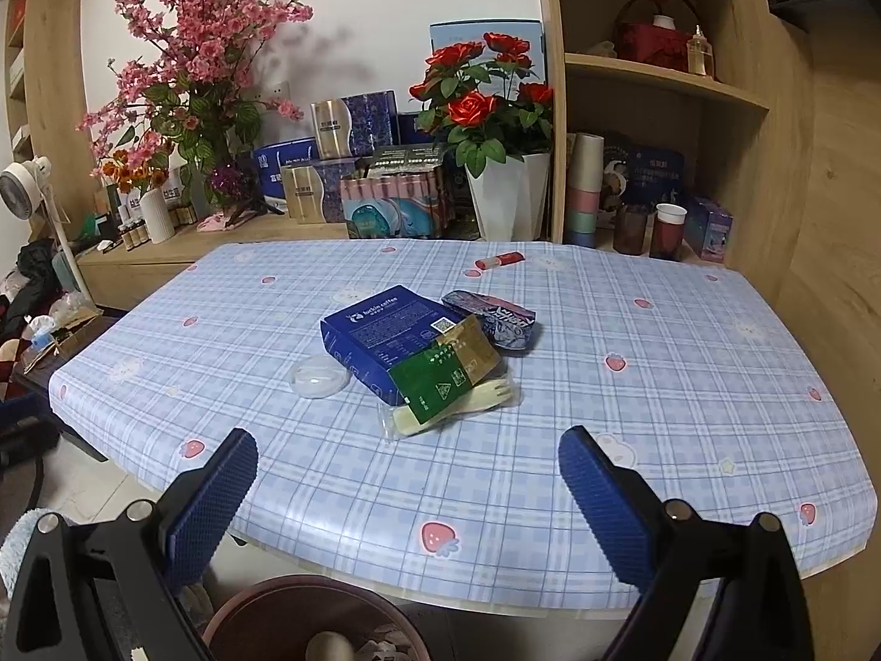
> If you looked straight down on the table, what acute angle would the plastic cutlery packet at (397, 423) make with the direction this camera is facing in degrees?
Approximately 79 deg
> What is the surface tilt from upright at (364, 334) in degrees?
Approximately 86 deg
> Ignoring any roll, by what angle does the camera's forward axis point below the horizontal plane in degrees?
Approximately 35 deg
